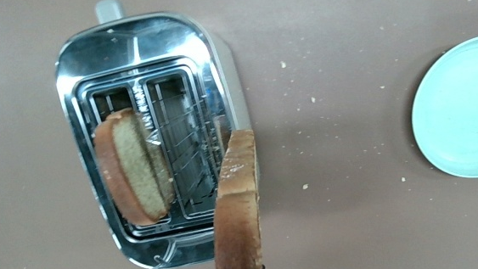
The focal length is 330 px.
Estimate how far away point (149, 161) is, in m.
0.313
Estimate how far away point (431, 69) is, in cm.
44.5
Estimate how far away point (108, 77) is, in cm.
29.1
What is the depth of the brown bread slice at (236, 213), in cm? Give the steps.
Actual size ≈ 1.8 cm
Edges: (214, 215), (258, 212)
Apparent size = √((258 - 214)² + (215 - 212)²) = 44 px
Depth = focal length × actual size / apparent size = 330 × 1.8 / 44 = 13.5 cm
